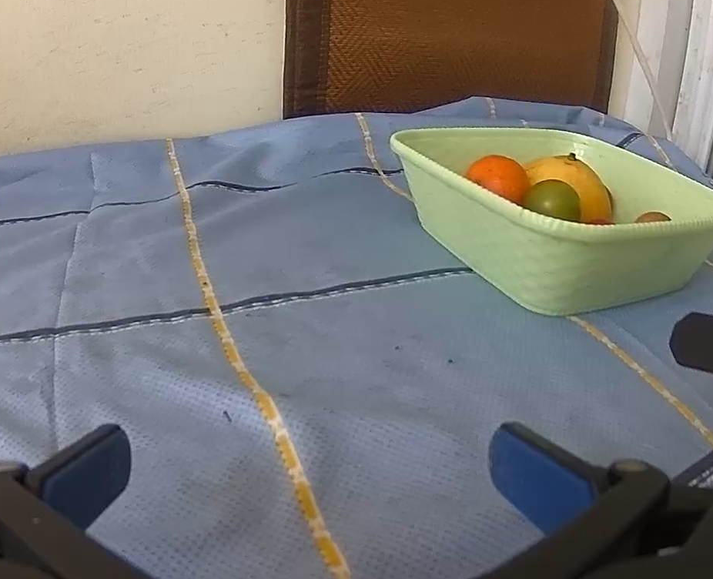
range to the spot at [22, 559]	6.5 cm
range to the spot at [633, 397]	21.2 cm
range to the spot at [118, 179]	40.4 cm
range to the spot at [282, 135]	44.5 cm
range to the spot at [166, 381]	20.2 cm
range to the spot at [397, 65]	47.9 cm
